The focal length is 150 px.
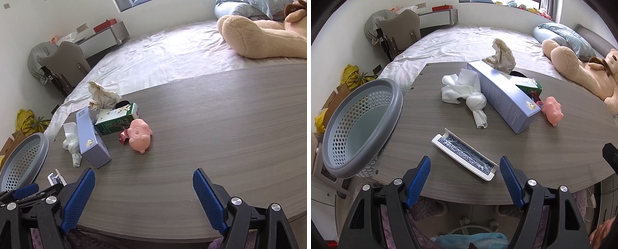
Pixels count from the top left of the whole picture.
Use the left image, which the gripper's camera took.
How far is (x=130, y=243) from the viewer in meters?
0.605

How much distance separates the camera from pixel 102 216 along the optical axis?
0.168m

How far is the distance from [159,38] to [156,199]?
4.303 ft

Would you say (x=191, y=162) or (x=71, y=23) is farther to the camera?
(x=71, y=23)

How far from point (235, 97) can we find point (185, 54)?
554mm

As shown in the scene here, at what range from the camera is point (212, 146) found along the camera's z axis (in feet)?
0.627

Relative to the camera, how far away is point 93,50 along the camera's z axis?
1.363 meters

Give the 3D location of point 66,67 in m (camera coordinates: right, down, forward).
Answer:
(-0.825, -0.565, 1.223)

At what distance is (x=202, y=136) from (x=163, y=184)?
0.288 ft

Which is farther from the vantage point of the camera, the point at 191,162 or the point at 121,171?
the point at 121,171

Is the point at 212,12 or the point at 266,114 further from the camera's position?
the point at 212,12

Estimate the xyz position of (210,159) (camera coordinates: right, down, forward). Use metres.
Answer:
(0.073, 0.044, 0.180)

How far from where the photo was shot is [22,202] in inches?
4.46

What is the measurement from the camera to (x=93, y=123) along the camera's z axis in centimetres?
27.2

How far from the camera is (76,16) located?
1.386m

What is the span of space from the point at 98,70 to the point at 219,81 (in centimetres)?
98.4

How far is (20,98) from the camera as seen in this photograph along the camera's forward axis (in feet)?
3.708
